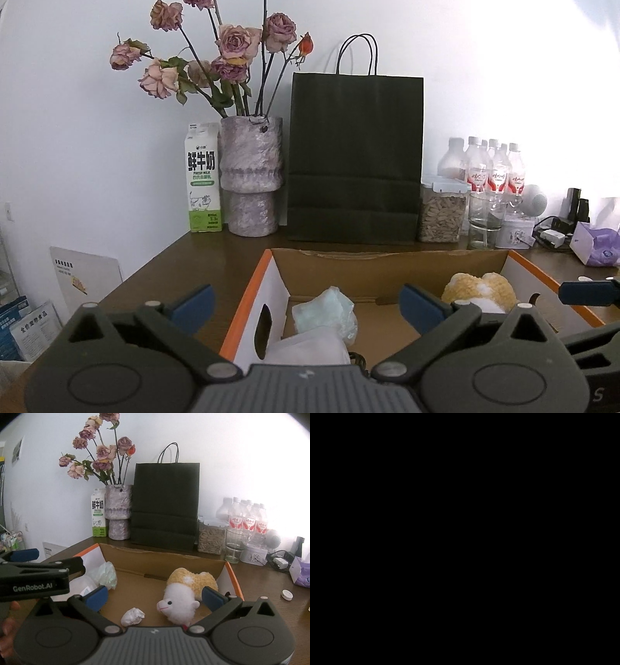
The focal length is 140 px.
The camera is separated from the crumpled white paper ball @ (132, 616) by 21 cm.
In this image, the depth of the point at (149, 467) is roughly 48 cm.
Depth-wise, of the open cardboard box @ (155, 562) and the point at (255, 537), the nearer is the open cardboard box @ (155, 562).
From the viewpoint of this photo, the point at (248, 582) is 35 cm away.
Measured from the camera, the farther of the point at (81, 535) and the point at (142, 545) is the point at (81, 535).
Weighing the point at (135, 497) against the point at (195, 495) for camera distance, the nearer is the point at (195, 495).
